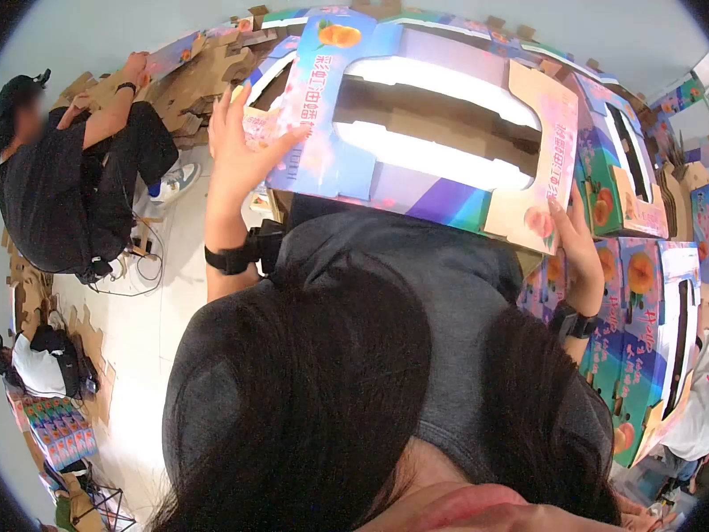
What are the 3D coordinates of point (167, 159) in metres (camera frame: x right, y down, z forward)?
(-0.715, -0.405, 0.799)

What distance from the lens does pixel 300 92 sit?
10.69 inches

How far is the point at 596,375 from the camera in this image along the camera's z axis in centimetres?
34.7

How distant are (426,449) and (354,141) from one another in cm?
29.9

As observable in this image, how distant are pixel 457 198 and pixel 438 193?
0.082 ft

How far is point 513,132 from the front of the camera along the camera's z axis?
1.098 feet

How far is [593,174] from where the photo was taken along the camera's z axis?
38.1 centimetres

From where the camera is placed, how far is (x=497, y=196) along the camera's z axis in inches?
11.19

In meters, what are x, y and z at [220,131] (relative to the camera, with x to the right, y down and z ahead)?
(-0.154, -0.154, 0.257)

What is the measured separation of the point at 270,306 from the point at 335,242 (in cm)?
16.2

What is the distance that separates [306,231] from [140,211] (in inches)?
44.43

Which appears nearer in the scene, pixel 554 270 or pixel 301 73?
pixel 301 73

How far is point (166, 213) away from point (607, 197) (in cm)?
144.8

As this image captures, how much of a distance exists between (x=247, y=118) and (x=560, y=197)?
673 mm

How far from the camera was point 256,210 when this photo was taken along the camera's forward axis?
82.4 centimetres

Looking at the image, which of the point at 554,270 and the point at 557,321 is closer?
the point at 557,321

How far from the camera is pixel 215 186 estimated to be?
0.852 feet

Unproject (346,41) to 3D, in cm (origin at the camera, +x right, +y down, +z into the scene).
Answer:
(-1.0, -27.3, 24.7)

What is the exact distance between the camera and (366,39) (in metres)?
0.24

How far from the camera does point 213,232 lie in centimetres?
27.6
